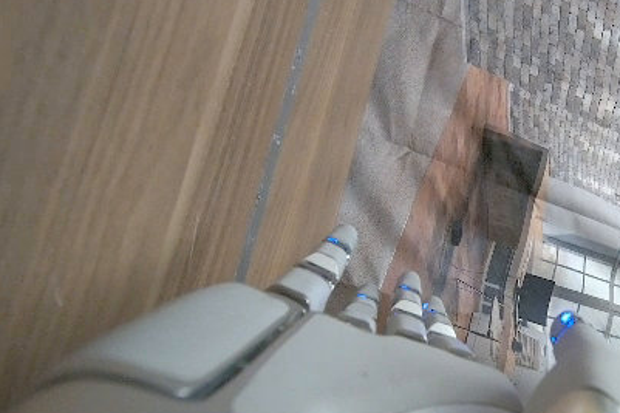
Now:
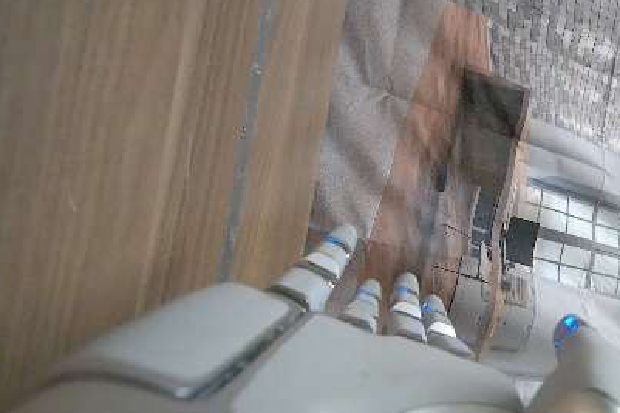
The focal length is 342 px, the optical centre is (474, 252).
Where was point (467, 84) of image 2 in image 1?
[486, 142]
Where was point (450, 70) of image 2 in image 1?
[471, 129]
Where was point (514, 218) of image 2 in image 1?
[528, 275]
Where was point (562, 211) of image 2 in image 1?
[578, 270]
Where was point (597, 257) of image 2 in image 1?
[615, 319]
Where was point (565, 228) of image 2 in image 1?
[581, 287]
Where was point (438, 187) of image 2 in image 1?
[453, 241]
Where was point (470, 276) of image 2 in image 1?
[480, 333]
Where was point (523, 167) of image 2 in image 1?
[539, 224]
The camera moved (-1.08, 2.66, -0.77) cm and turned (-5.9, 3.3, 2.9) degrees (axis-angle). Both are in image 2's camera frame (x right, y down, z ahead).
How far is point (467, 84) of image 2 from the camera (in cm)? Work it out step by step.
Match in image 1: (486, 142)
Lens distortion: small, but non-square pixels can throw off triangulation
Depth by eye: about 57.4 cm
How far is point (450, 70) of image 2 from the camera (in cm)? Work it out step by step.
Match in image 1: (471, 129)
Lens distortion: small, but non-square pixels can throw off triangulation
Depth by eye: about 56.7 cm
